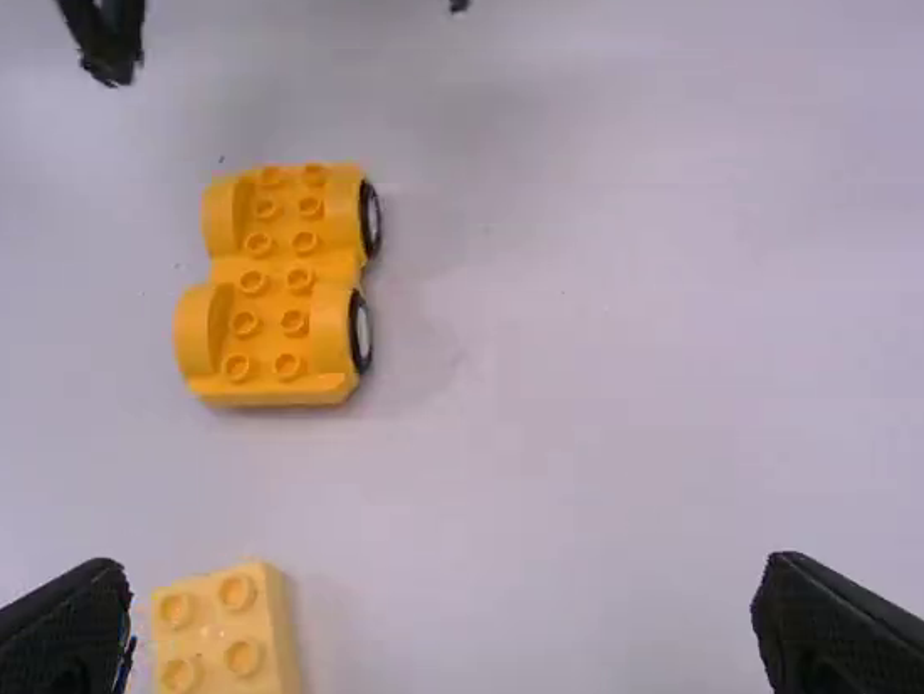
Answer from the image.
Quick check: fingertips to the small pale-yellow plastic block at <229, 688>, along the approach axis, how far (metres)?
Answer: 0.039 m
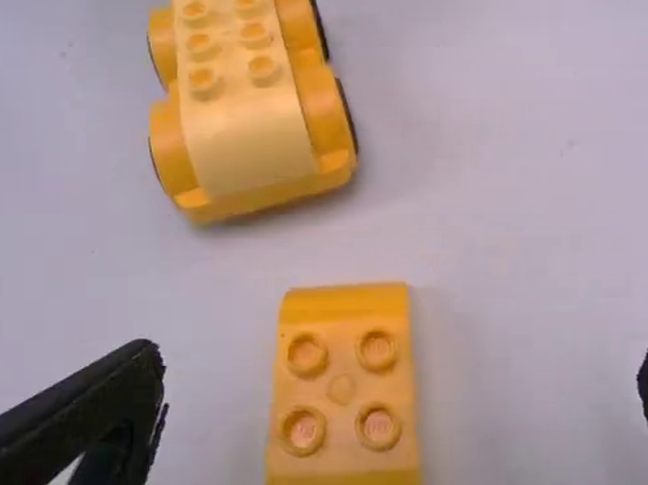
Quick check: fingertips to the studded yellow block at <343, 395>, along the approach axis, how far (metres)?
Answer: 0.010 m
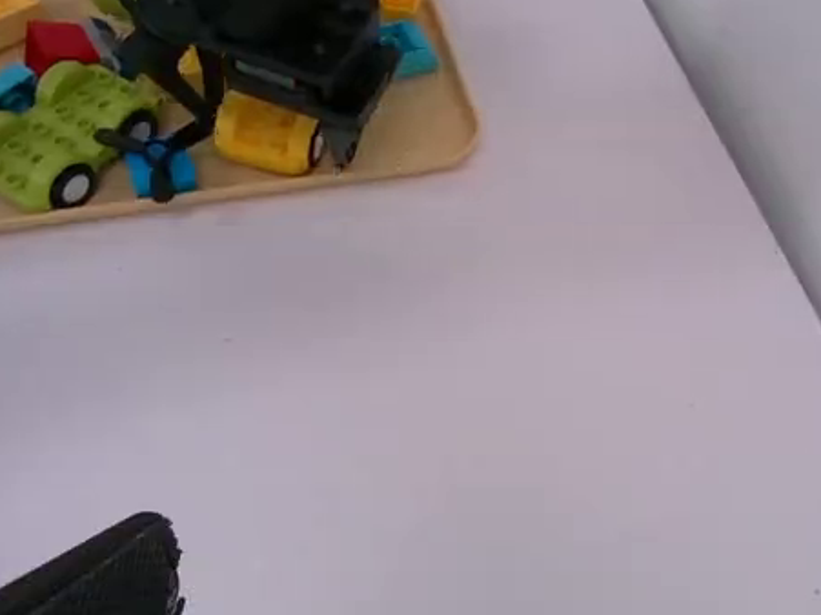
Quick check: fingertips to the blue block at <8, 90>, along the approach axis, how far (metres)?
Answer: 0.328 m
